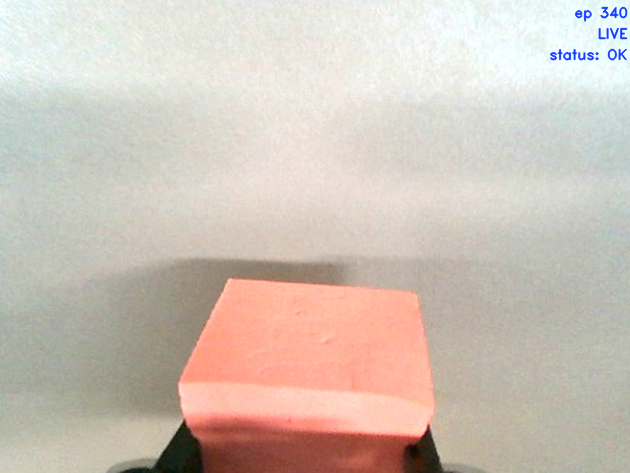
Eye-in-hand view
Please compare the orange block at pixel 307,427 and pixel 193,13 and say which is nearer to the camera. The orange block at pixel 307,427.
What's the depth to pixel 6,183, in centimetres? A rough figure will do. 21 cm.
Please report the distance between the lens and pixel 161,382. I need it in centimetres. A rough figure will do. 24 cm.
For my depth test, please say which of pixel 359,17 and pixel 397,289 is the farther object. Pixel 397,289.
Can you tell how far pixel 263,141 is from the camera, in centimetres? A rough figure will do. 21 cm.
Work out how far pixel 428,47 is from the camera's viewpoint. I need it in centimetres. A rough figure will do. 20 cm.
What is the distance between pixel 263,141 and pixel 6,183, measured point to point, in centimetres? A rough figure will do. 10 cm.
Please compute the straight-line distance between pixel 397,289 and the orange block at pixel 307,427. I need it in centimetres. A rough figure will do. 11 cm.
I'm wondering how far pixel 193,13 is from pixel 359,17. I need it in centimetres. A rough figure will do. 6 cm.
